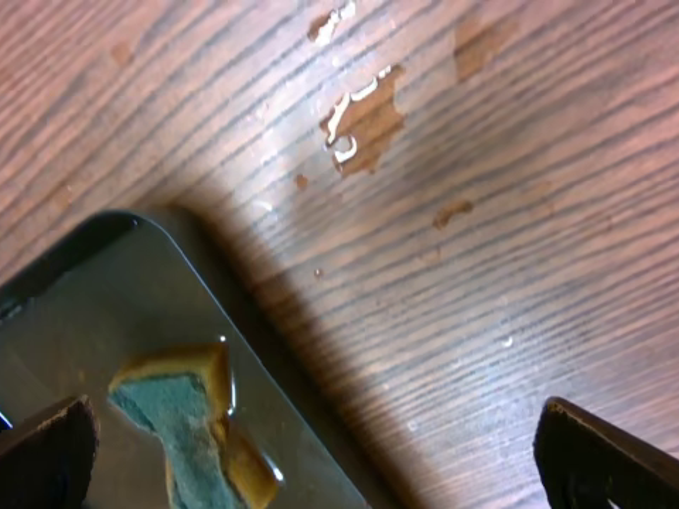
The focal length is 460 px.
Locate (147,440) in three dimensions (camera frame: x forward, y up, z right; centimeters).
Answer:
(24.8, -10.3, -10.7)

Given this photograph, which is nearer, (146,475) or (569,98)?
(569,98)

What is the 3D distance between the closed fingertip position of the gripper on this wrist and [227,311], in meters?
0.103

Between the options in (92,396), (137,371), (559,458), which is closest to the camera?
(559,458)

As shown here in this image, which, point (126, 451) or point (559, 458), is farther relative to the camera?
point (126, 451)

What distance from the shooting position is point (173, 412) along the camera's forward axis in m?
0.208

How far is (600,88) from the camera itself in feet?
0.590

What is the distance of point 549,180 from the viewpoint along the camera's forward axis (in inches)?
7.55

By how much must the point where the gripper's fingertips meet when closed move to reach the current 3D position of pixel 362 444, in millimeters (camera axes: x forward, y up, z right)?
(146, -65, 17)

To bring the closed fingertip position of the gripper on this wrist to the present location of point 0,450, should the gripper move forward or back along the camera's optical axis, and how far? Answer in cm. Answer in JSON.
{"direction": "back", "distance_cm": 2.9}

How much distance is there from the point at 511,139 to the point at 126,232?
0.174 metres

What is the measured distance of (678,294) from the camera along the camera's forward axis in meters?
0.202

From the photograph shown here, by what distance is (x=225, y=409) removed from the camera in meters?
0.218

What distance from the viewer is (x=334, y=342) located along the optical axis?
223 millimetres

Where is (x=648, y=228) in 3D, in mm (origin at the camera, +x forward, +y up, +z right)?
(194, 11, 127)

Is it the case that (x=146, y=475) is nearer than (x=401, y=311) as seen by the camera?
No

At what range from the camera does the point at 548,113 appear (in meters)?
0.184

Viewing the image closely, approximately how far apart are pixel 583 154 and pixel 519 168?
2.4 cm

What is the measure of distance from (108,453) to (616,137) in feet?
0.972

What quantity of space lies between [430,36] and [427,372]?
14.9 cm

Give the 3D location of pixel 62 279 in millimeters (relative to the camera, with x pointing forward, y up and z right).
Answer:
(221, -12, -139)

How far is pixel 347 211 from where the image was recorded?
0.203 meters

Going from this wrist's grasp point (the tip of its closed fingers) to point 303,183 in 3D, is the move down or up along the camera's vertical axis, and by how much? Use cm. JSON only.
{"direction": "up", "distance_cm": 6.6}

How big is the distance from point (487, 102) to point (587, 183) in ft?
0.174

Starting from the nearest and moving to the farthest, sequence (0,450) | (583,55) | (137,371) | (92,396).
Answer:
(0,450), (583,55), (137,371), (92,396)

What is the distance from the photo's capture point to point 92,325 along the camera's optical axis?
0.748ft

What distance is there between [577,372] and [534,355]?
0.072 ft
